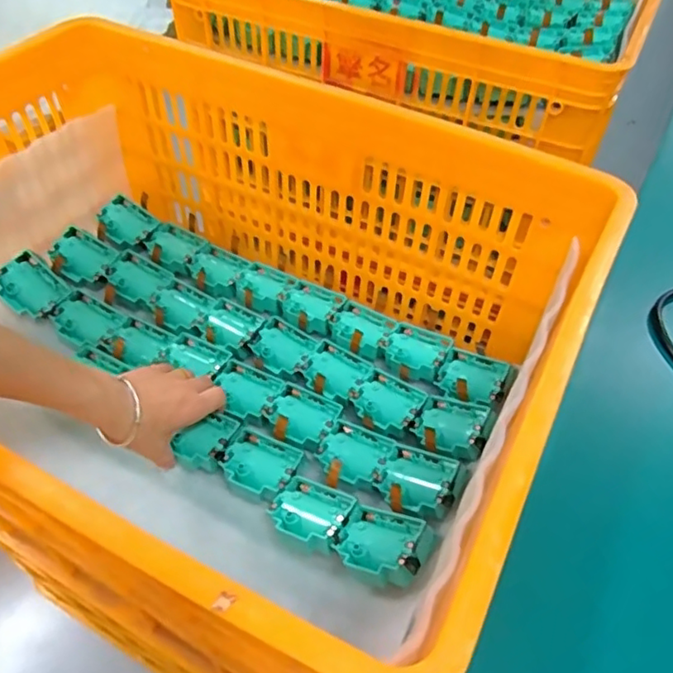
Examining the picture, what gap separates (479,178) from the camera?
57.9cm

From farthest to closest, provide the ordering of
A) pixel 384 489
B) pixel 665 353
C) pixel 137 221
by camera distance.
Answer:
pixel 137 221, pixel 384 489, pixel 665 353

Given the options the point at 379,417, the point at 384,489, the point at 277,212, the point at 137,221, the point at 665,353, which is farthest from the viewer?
the point at 137,221

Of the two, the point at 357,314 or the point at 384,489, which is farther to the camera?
the point at 357,314

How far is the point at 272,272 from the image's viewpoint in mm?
806

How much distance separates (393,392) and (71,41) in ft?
1.77

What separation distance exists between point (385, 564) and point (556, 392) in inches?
9.27

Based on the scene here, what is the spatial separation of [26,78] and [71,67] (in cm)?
5.7

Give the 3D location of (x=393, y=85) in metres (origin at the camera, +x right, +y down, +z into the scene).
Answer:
(0.077, -0.342, 0.806)

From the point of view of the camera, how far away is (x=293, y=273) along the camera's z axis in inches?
32.60

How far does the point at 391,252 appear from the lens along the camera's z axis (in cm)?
70.7

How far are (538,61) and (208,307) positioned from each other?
497mm

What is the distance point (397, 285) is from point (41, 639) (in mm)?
860

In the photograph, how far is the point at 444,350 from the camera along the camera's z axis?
711mm

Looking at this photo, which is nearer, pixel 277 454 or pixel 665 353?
pixel 665 353

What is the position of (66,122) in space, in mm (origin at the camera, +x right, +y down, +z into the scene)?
(-325, -257, 712)

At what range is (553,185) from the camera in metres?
0.53

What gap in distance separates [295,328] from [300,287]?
0.07 m

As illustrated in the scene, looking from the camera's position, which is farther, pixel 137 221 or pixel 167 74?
pixel 137 221

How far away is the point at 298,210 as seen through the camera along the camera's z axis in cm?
73.7

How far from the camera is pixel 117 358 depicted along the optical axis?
2.318ft

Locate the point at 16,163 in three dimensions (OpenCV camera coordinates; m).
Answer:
(-0.364, -0.197, 0.673)

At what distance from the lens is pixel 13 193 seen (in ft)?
2.26
